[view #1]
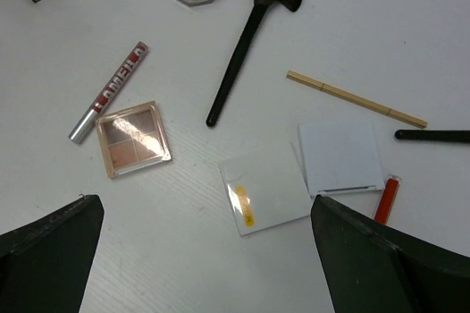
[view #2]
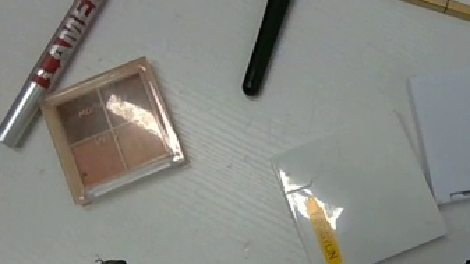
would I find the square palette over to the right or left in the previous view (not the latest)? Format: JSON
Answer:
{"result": "left"}
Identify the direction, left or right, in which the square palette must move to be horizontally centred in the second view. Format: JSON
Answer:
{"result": "right"}
